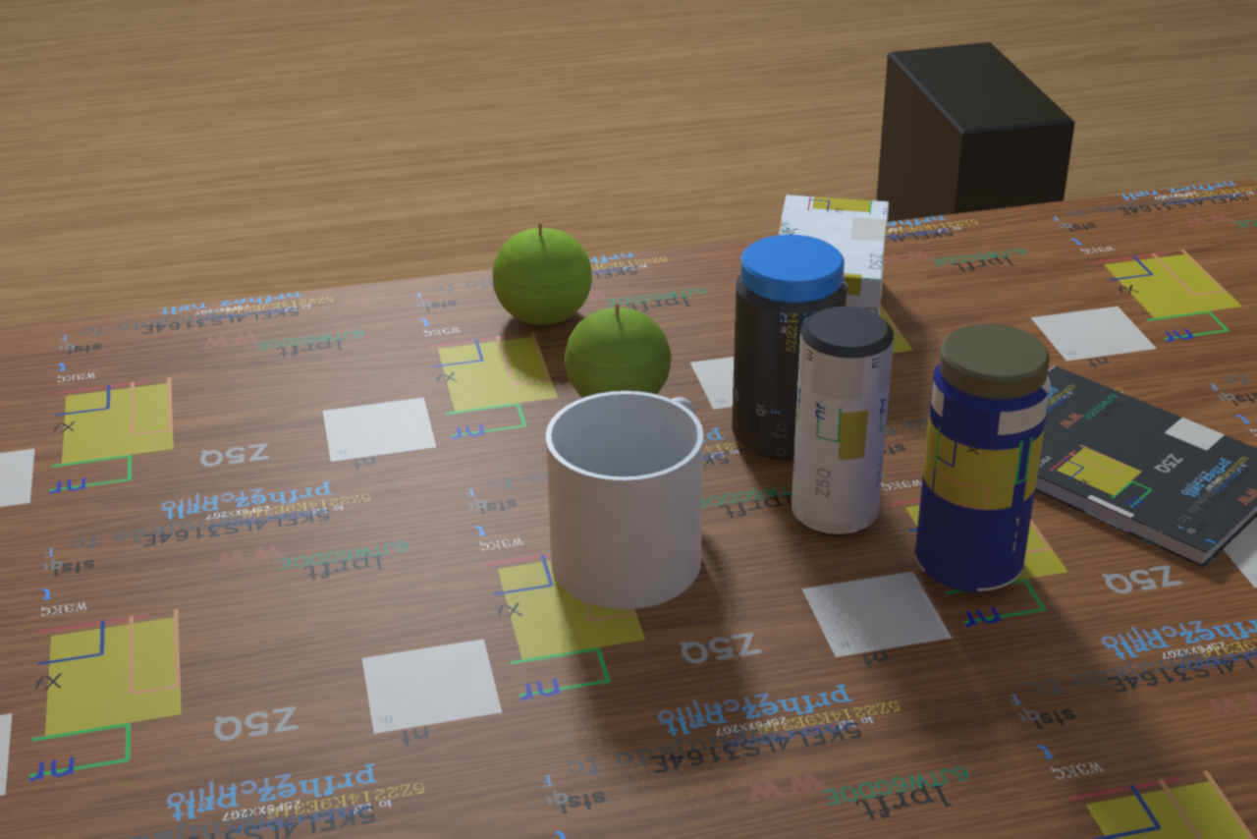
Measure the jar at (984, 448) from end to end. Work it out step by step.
True span ≈ 15.6 cm
Opposite edges: (968, 591), (998, 324)
Apparent span = sqrt((998 - 968)^2 + (591 - 324)^2) = 269 px
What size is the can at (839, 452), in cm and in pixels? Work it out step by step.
True span ≈ 14.0 cm
Opposite edges: (835, 536), (848, 306)
Apparent span = sqrt((848 - 835)^2 + (536 - 306)^2) = 230 px
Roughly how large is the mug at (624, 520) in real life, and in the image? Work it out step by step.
True span ≈ 12.7 cm
Opposite edges: (624, 391), (624, 608)
Apparent span = 608 - 391 = 217 px
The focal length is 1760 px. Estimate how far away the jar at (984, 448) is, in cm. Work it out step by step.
Distance from the camera = focal length * true span / apparent span = 1760 * 15.6 / 269 = 102.1 cm
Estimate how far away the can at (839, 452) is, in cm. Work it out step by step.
Distance from the camera = focal length * true span / apparent span = 1760 * 14.0 / 230 = 107.1 cm
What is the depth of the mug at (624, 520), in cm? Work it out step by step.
Distance from the camera = focal length * true span / apparent span = 1760 * 12.7 / 217 = 103.0 cm
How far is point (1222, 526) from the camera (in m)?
1.05
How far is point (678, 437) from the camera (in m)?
1.03
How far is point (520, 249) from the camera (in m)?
1.24
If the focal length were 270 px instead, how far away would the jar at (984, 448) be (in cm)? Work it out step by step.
Distance from the camera = focal length * true span / apparent span = 270 * 15.6 / 269 = 15.7 cm
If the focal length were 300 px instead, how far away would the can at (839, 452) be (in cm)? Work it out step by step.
Distance from the camera = focal length * true span / apparent span = 300 * 14.0 / 230 = 18.3 cm
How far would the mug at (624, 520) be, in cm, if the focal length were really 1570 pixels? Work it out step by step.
Distance from the camera = focal length * true span / apparent span = 1570 * 12.7 / 217 = 91.9 cm
